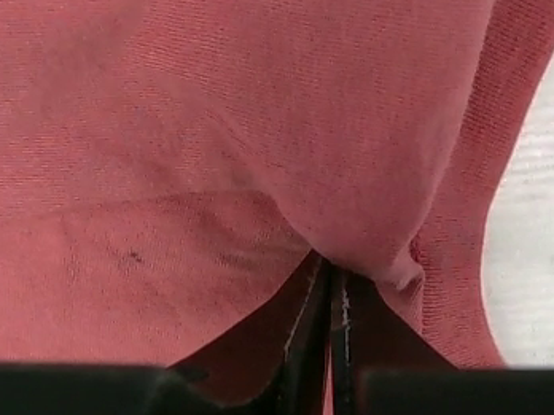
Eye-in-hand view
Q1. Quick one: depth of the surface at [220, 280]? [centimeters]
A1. 15.1 cm.

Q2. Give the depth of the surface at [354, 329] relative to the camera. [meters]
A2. 0.094 m.

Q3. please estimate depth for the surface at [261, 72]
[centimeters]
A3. 12.6 cm.

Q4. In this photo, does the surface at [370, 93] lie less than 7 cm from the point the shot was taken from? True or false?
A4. False.

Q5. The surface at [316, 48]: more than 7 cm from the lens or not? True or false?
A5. True.

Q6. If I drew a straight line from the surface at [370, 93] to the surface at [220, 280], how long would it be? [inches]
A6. 2.3 in.

